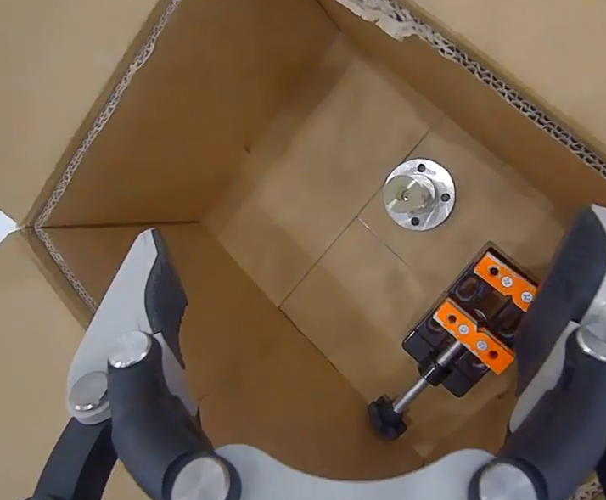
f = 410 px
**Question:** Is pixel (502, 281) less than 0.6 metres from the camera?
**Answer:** Yes.

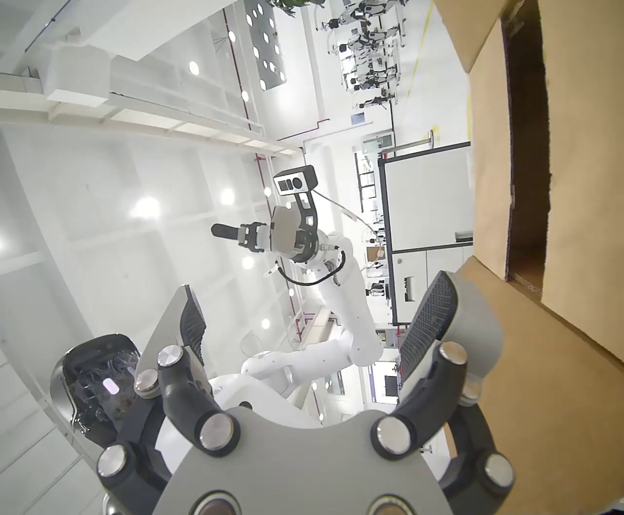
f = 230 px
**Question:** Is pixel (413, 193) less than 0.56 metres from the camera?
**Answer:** No.

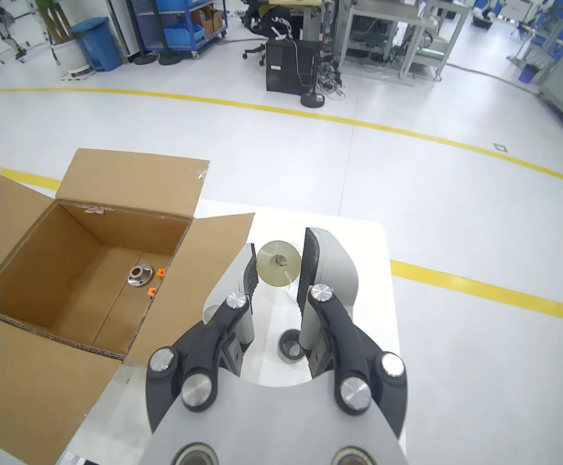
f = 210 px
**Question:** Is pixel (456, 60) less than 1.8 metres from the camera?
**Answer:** No.

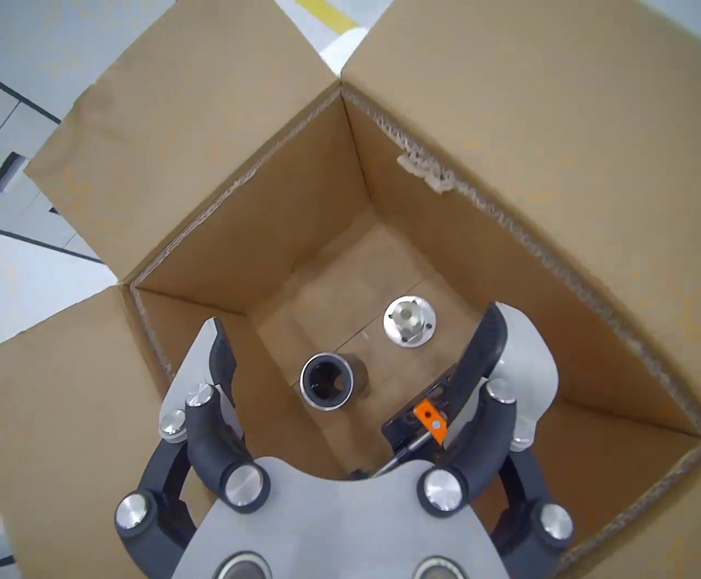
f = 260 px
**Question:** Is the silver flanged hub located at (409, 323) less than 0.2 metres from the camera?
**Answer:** No.

